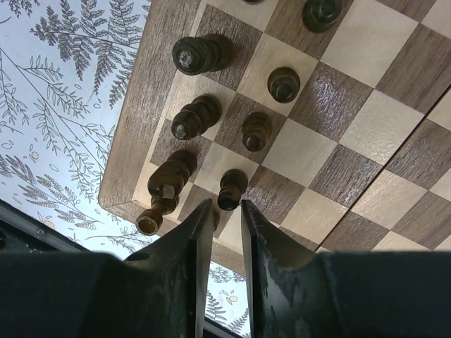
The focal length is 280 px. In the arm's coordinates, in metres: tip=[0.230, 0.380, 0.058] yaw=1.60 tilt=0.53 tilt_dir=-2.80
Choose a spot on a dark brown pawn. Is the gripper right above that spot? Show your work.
Dark brown pawn: at (234, 181)
Spot straight below the gripper: (225, 207)
Offset right in the image: about 0.003 m
Offset up in the image: about 0.012 m
Image right, in the arm's axes = (cos(yaw), sin(yaw)) = (cos(1.60), sin(1.60)) = (-0.029, 1.000)
Image up, in the arm's axes = (-sin(yaw), cos(yaw)) = (-1.000, -0.029)
Move = offset right * image right + offset up * image up = 0.003 * (-0.029, 1.000) + 0.012 * (-1.000, -0.029) = (-0.012, 0.003) m
Goal = tip + move = (0.230, 0.380) + (-0.012, 0.003) = (0.218, 0.383) m
Distance to move = sqrt((-0.012)^2 + 0.003^2) = 0.012 m
Lined up (within 0.02 m)? 0.012 < 0.02, so yes
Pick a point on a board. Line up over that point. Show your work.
Board: at (351, 174)
Spot straight below the gripper: (225, 207)
Offset right in the image: about 0.066 m
Offset up in the image: about 0.015 m
Image right, in the arm's axes = (cos(yaw), sin(yaw)) = (cos(1.60), sin(1.60)) = (-0.029, 1.000)
Image up, in the arm's axes = (-sin(yaw), cos(yaw)) = (-1.000, -0.029)
Move = offset right * image right + offset up * image up = 0.066 * (-0.029, 1.000) + 0.015 * (-1.000, -0.029) = (-0.017, 0.066) m
Goal = tip + move = (0.230, 0.380) + (-0.017, 0.066) = (0.213, 0.446) m
Distance to move = sqrt((-0.017)^2 + 0.066^2) = 0.068 m
Lined up to begin with (within 0.02 m)? 0.068 >= 0.02, so no
